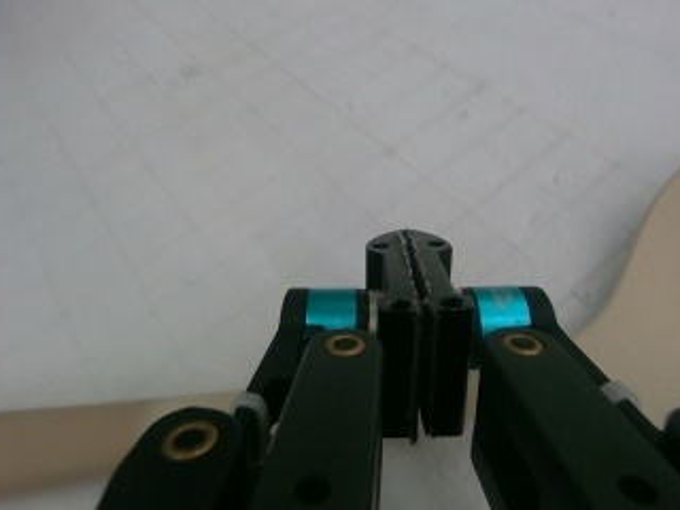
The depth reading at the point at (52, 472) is 11.7 centimetres.
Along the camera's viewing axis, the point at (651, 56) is 17.6 centimetres out.
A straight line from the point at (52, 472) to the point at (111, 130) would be 14.9 centimetres long.
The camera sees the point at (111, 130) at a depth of 21.1 centimetres.
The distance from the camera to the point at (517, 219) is 14.4 centimetres.
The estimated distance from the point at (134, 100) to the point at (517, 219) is 18.3 centimetres.
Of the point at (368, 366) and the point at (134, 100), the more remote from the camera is the point at (134, 100).
